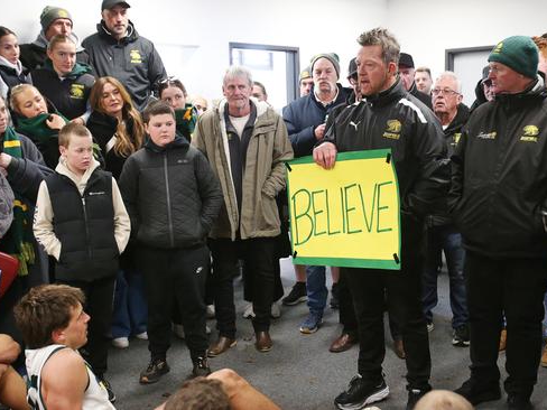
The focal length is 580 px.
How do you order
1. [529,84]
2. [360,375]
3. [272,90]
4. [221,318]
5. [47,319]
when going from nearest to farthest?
[47,319] → [529,84] → [360,375] → [221,318] → [272,90]

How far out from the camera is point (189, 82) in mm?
6701

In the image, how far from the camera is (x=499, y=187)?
2.53m

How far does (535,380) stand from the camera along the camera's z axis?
273cm

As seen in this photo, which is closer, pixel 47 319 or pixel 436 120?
pixel 47 319

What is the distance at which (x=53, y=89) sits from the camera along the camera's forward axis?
4.14 meters

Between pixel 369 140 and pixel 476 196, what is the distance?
55 cm

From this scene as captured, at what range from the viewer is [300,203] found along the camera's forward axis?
9.29ft

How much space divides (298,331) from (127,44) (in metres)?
2.81

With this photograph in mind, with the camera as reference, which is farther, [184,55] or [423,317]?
[184,55]

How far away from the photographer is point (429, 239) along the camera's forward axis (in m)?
3.85

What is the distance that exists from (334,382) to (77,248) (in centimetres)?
160

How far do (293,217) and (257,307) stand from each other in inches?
43.5

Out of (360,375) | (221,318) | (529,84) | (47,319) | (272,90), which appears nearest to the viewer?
(47,319)

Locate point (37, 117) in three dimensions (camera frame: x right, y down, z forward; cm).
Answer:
(-147, -55, 361)

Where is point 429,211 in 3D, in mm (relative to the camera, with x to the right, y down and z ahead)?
(718, 28, 2632)

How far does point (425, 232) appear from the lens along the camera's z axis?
2790 mm

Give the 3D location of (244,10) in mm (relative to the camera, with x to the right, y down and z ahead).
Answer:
(-359, -2445, 7234)

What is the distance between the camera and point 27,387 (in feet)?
7.00

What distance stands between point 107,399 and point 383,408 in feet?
4.80

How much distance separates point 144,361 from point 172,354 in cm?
18

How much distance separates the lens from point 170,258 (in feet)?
10.8

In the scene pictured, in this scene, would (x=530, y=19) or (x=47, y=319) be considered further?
(x=530, y=19)
